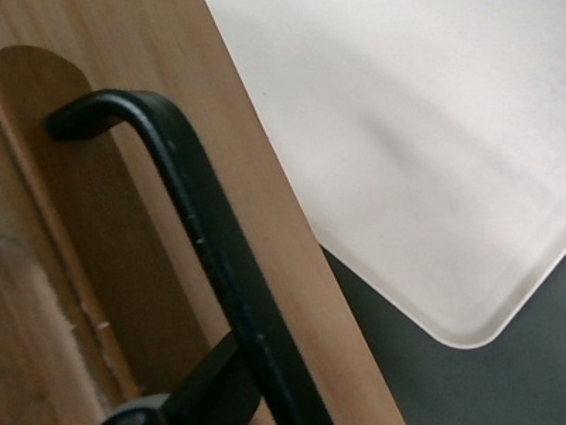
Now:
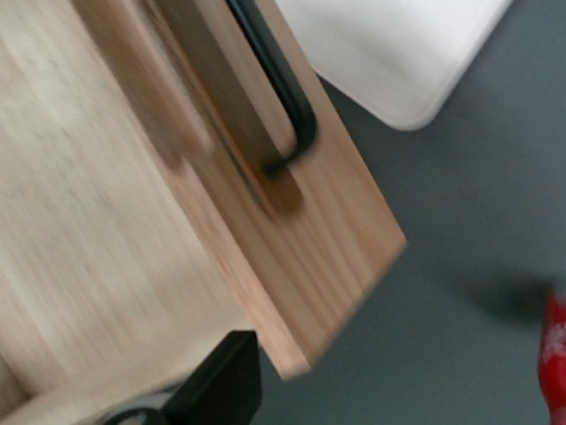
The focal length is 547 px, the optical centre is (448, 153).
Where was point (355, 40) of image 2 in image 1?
[404, 233]
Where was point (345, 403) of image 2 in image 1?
out of view
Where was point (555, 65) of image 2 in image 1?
out of view
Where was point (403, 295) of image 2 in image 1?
out of view
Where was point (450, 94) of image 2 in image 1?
[521, 308]
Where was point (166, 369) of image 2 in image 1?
out of view
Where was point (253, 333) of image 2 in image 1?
on the gripper
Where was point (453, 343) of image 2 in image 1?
out of view
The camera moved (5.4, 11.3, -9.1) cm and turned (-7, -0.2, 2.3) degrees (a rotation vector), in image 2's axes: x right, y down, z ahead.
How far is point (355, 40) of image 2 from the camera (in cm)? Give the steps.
Same point in image 1: (404, 233)
Lens distortion: small
With the camera's turn undone = (404, 233) rotated by (7, 0.2, -2.3) degrees = (408, 167)
Shift in y = 167 − 40 = 127 px
Pixels from centre = 167 − 153 = 14 px
Depth = (focal length × move down − pixels from centre × move ahead) / shift = (547 × 11.3 − 14 × (-9.1)) / 127 = (6181.1 − (-127.4)) / 127 = 6308.5 / 127 = 49.7 cm
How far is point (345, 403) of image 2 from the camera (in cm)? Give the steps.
Same point in image 1: out of view, so can't triangulate
Depth by eye ≈ 60.2 cm
